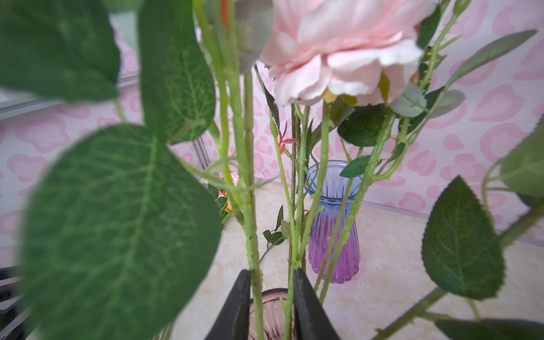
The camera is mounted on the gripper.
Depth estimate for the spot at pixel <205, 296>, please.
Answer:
That's 41.0 cm.
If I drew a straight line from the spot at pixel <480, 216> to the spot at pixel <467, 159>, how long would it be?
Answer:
It comes to 45.6 cm.
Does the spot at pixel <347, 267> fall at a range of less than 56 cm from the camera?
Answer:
Yes.
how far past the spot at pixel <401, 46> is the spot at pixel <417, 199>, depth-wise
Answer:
The spot at pixel <417, 199> sits 43.1 cm further back.
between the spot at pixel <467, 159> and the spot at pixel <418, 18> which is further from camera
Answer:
That's the spot at pixel <467, 159>.
